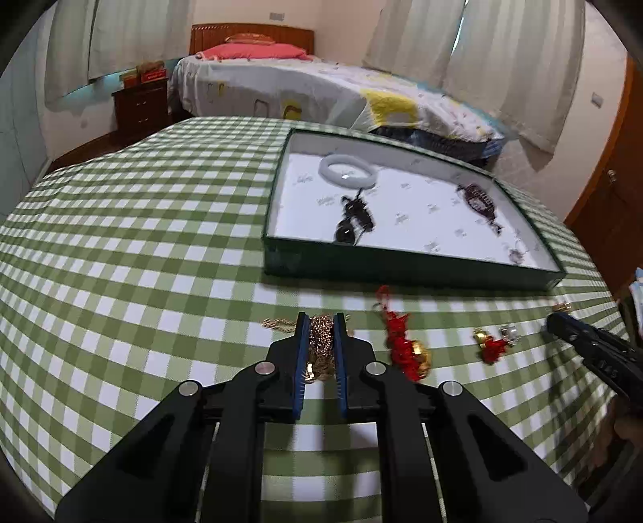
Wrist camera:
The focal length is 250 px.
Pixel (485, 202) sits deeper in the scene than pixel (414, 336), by 5.7 inches.
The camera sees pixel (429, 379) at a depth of 5.0 inches.
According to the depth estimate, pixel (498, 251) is 9.2 inches from the camera.
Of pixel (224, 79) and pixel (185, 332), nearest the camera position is pixel (185, 332).
